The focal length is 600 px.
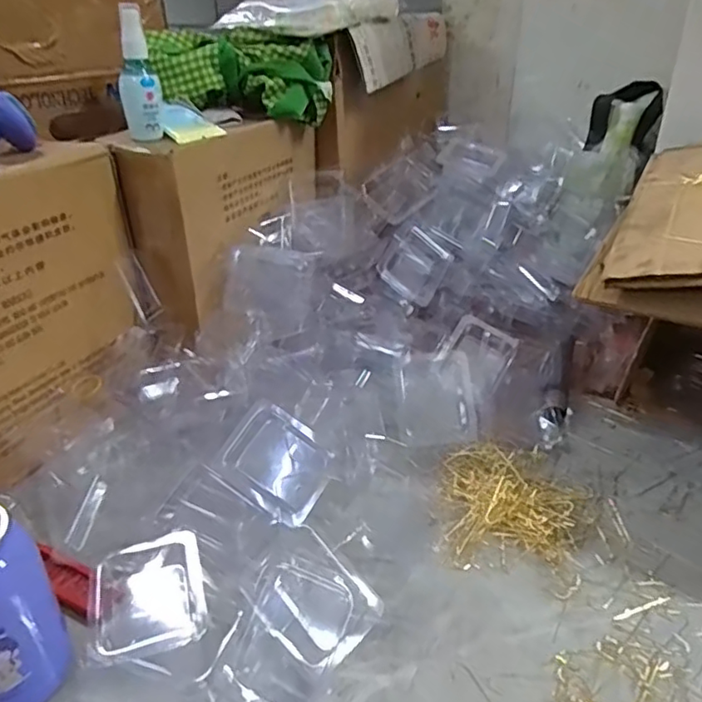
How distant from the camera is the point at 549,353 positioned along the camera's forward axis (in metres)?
0.711

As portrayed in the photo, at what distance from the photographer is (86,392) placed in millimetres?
607

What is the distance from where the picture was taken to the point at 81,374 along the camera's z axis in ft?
2.045

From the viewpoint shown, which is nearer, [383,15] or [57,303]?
[57,303]

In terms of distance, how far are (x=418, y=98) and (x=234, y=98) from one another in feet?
1.197

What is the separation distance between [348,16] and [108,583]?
0.660 metres

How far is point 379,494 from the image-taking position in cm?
55.5

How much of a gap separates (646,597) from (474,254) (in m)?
0.423

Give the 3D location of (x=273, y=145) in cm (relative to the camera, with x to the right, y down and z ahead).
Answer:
(-9.4, -24.9, 72.7)

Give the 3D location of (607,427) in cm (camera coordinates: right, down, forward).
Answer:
(28.0, 8.4, 65.3)

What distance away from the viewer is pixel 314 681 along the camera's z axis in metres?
0.401

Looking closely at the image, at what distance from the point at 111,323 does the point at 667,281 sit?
1.745ft

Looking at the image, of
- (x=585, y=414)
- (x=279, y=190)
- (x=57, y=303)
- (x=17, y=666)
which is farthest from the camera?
(x=279, y=190)

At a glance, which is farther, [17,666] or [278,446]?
[278,446]

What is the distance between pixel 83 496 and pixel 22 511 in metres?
0.049

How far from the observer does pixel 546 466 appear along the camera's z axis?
59.3 cm

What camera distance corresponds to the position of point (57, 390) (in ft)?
1.960

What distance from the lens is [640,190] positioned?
0.629 meters

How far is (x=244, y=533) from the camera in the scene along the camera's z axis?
49.9cm

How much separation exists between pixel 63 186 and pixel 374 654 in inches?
18.85

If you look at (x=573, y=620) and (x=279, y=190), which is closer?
(x=573, y=620)

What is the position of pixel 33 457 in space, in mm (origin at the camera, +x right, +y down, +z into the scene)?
(-307, 103, 578)

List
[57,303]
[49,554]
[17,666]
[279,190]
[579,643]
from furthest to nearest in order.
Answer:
[279,190] > [57,303] > [49,554] > [579,643] > [17,666]
